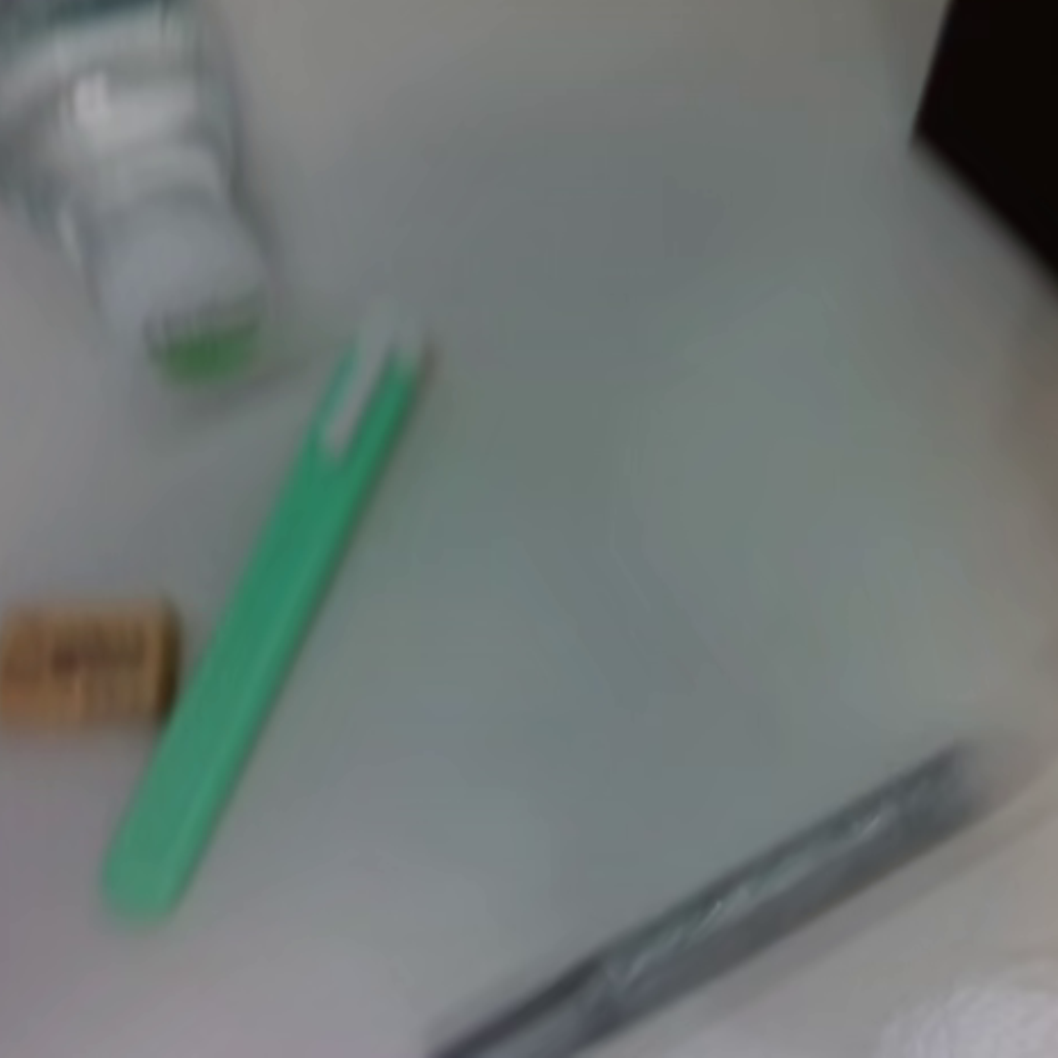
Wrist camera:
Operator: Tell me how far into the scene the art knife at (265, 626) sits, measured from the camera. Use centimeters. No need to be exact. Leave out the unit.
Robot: 28
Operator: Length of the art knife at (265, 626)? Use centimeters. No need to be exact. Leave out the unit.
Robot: 13
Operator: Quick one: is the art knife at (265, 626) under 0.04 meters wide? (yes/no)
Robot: Yes
